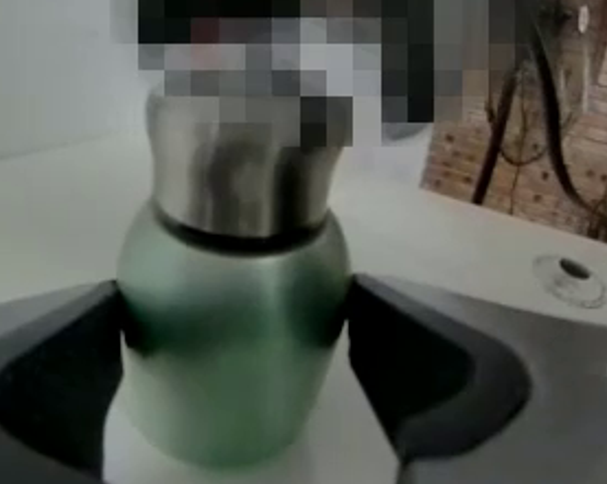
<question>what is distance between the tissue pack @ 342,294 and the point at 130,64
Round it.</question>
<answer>No tissue pack visible</answer>
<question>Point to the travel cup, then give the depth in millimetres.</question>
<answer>235,325, 92 mm</answer>
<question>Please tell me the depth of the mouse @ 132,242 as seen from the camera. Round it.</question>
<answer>No mouse in view</answer>
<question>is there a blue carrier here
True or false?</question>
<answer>False</answer>
